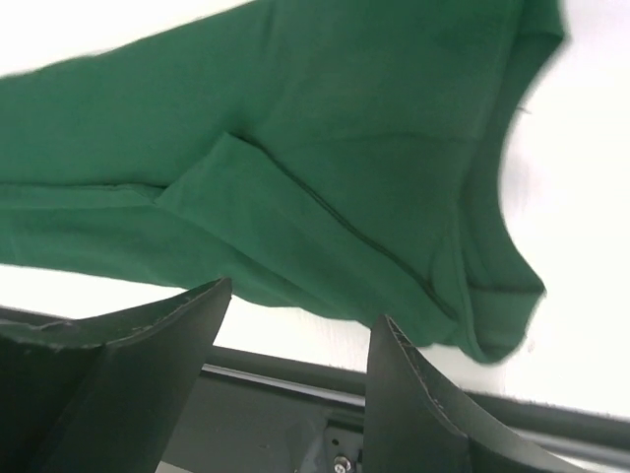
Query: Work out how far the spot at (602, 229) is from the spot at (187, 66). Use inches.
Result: 11.1
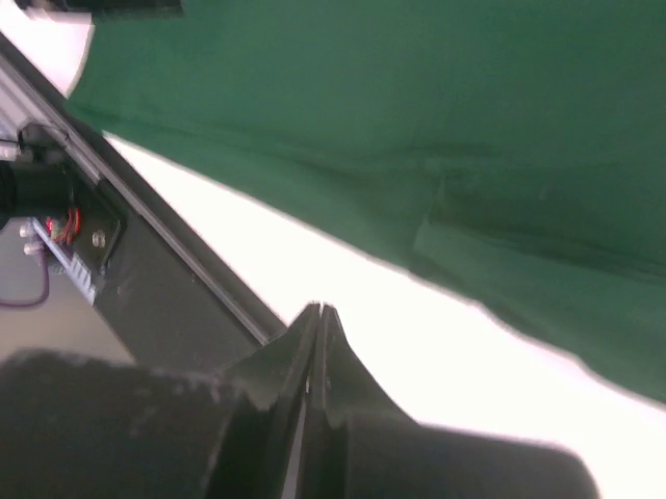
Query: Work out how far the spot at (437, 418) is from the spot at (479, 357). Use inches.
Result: 2.4
